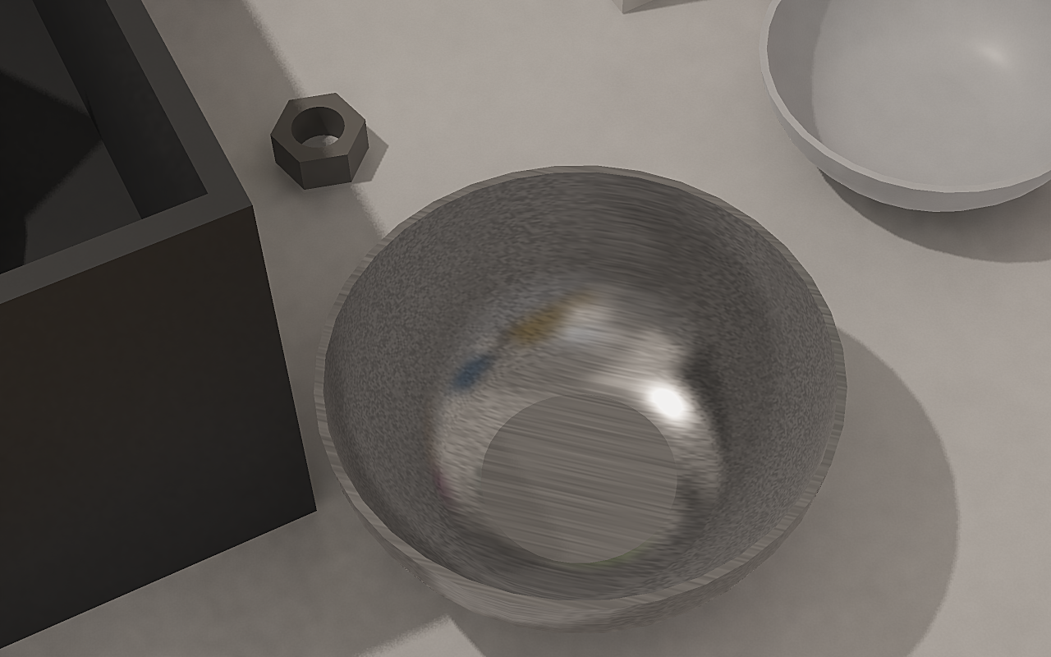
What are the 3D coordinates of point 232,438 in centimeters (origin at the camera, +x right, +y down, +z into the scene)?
(-9.3, 3.5, 63.4)

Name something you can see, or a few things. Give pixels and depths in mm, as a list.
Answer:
- nut (314, 123): 782 mm

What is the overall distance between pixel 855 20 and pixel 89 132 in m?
0.308

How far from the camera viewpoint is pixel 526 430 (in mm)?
704

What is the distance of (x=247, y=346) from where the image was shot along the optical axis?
0.600m

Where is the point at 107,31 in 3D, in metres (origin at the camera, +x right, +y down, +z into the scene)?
(-0.131, -0.093, 0.624)

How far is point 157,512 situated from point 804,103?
0.302m

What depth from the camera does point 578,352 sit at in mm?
716

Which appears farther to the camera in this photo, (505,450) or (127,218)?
(127,218)

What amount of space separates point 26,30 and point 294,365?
0.671 feet

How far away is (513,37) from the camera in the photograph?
32.17 inches

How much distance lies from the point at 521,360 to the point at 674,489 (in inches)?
2.89

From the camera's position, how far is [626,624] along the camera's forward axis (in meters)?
0.607

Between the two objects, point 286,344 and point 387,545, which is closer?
point 387,545

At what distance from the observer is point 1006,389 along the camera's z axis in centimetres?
71.4

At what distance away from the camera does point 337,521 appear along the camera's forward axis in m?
0.689

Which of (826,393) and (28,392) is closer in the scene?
(28,392)

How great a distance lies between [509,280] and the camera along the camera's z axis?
2.324ft
